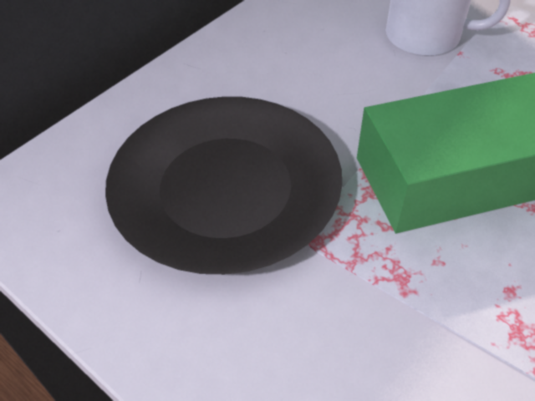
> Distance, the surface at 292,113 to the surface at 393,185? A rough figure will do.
13 cm
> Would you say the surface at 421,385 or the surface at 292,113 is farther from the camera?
the surface at 292,113
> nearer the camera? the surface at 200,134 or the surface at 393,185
the surface at 393,185
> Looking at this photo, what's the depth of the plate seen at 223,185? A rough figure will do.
49 cm
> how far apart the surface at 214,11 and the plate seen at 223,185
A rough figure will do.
30 cm
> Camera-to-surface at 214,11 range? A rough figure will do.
70 cm
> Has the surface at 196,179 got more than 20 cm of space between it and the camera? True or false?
true
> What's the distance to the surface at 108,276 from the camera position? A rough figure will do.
44 cm
